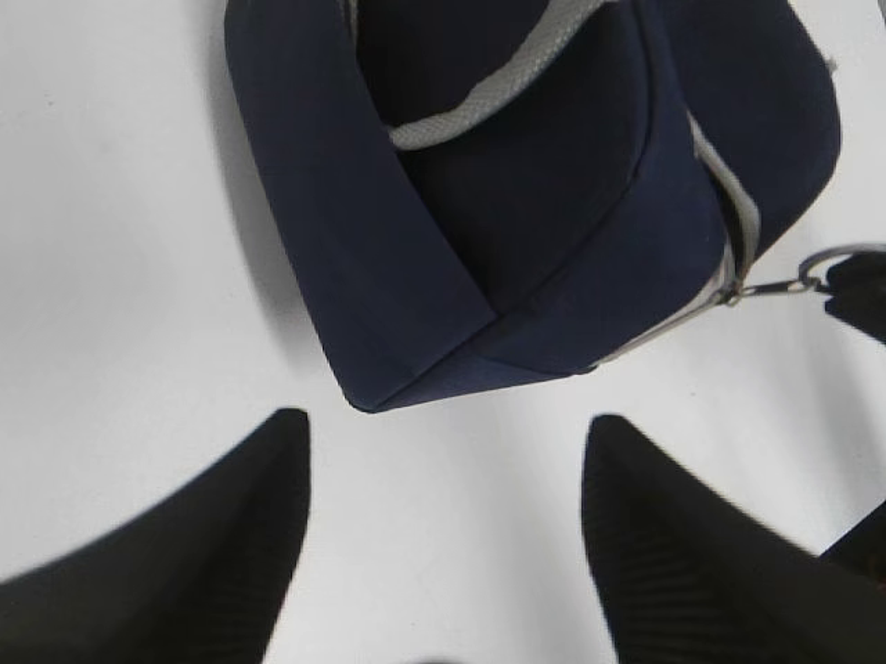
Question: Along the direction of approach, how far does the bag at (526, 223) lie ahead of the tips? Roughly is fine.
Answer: About 0.10 m along the axis.

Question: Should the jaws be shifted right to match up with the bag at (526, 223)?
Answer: yes

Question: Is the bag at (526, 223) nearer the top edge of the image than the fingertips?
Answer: Yes.

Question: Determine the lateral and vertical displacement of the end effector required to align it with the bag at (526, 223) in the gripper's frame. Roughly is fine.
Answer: It's 0.02 m to the right and 0.02 m up in the gripper's frame.

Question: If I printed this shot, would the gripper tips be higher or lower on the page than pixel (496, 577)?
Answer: In the shot, the gripper tips appear higher than pixel (496, 577).

